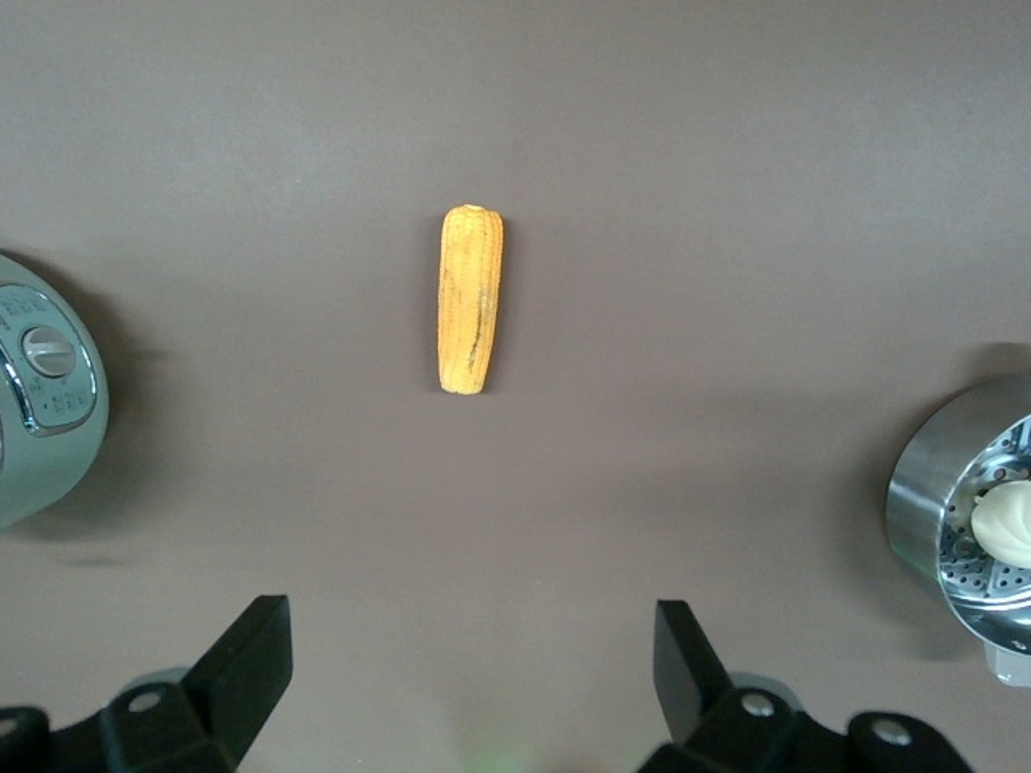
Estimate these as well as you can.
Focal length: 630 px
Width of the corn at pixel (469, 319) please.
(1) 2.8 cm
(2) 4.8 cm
2
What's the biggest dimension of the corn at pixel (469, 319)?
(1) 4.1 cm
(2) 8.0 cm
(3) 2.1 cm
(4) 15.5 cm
4
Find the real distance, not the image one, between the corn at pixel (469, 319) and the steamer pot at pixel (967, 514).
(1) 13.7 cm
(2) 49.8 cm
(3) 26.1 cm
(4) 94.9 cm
2
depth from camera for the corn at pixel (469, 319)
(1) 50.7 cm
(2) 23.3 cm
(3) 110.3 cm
1
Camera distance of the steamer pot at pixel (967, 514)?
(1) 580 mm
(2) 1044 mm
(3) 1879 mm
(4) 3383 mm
1
